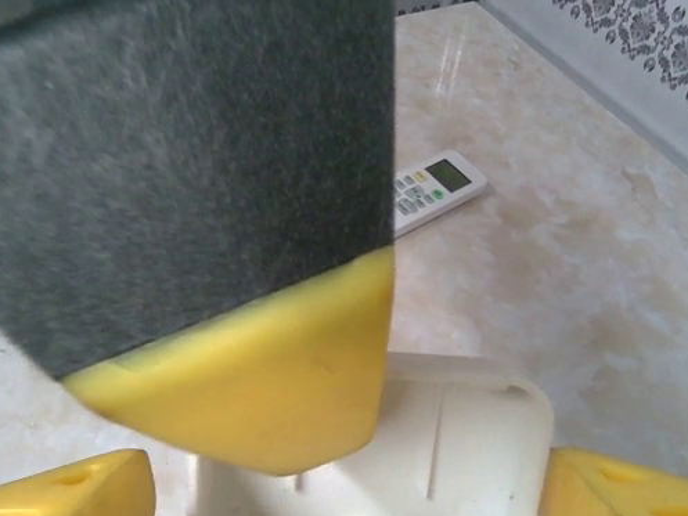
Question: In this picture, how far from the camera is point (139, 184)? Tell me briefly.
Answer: From the lens, point (139, 184) is about 4.7 centimetres away.

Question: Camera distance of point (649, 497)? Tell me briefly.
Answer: The distance between the lens and point (649, 497) is 7.1 centimetres.

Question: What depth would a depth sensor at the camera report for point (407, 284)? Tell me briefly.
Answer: Measured from the camera, point (407, 284) is 43.9 centimetres away.

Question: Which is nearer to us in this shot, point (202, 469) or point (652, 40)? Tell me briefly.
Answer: Of point (202, 469) and point (652, 40), the shallower in depth is point (202, 469).

